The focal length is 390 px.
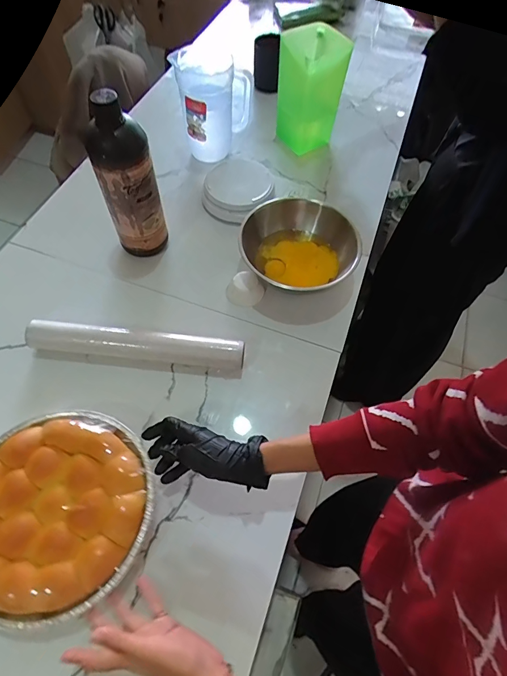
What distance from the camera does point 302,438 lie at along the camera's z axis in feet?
1.347

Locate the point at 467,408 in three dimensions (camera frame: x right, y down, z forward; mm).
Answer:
(176, 58, 319)

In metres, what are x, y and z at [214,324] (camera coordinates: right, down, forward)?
(-0.063, -0.022, 0.623)

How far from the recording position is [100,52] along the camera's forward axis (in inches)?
41.71

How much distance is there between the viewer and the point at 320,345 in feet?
1.964

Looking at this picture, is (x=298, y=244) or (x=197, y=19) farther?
(x=197, y=19)

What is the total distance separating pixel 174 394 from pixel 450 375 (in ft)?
4.114

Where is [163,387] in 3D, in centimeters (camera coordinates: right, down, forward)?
(-12.9, 7.1, 55.5)

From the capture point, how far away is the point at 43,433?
1.564ft

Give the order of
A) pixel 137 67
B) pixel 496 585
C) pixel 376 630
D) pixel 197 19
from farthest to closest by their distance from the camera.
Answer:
pixel 197 19 → pixel 137 67 → pixel 376 630 → pixel 496 585

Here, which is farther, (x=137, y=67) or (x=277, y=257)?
(x=137, y=67)

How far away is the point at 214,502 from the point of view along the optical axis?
48.5 centimetres

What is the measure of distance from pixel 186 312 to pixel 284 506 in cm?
32.5

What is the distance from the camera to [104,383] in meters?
0.557

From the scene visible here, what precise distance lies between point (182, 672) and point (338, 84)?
89.6cm

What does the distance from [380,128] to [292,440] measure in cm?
77.8

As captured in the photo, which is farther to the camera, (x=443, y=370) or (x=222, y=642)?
(x=443, y=370)

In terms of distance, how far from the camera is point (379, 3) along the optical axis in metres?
1.296

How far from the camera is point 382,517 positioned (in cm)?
45.5

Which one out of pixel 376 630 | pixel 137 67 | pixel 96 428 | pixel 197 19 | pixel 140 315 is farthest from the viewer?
pixel 197 19

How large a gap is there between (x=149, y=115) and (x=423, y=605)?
1031 millimetres

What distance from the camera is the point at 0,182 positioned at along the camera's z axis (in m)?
1.824

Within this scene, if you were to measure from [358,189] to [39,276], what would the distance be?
86.3cm
